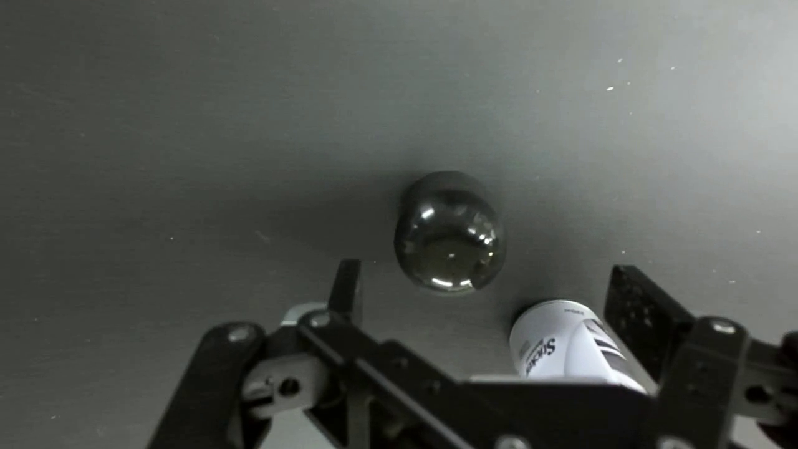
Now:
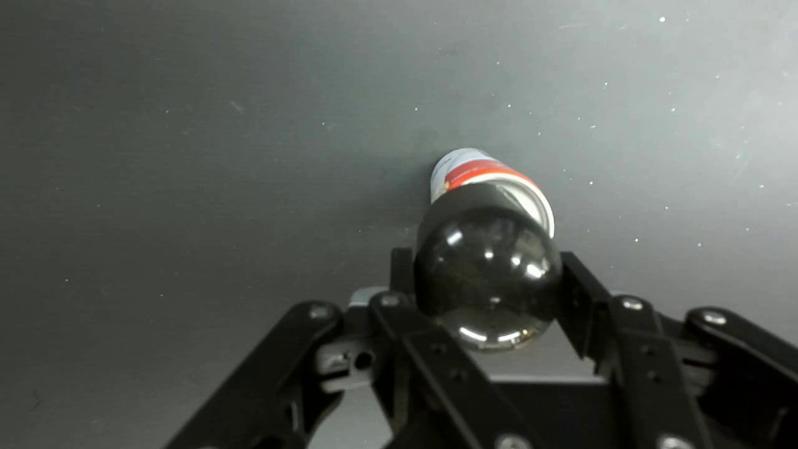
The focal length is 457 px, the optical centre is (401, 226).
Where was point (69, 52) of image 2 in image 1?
[41, 162]
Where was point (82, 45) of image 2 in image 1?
[58, 154]
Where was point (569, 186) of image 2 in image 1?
hidden
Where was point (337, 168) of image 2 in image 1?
[390, 313]
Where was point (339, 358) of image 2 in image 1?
on the gripper
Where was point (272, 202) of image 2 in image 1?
hidden
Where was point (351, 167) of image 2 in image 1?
[409, 313]
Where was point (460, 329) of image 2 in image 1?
moved
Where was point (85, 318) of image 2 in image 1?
out of view
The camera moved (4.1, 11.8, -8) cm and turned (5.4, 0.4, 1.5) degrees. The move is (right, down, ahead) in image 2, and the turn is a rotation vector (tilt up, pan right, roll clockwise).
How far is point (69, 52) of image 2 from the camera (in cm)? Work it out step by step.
Same point in image 1: (41, 162)
Lens distortion: small
With the camera's turn undone = (41, 162) rotated by (-5.4, -0.4, -1.5) degrees = (38, 215)
Shift in y = 215 - 52 = 163 px
Pixels from centre = 215 - 226 = -11 px
Depth = (focal length * move down - pixels from centre * move ahead) / shift = (457 * 11.8 - (-11) * (-8)) / 163 = (5392.6 - 88) / 163 = 5304.6 / 163 = 32.5 cm
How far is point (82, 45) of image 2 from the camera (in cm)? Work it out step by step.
Same point in image 1: (58, 154)
Lens distortion: small
With the camera's turn undone = (58, 154) rotated by (-5.4, -0.4, -1.5) degrees = (55, 206)
Shift in y = 206 - 45 = 161 px
Pixels from centre = 206 - 226 = -20 px
Depth = (focal length * move down - pixels from centre * move ahead) / shift = (457 * 11.8 - (-20) * (-8)) / 161 = (5392.6 - 160) / 161 = 5232.6 / 161 = 32.5 cm
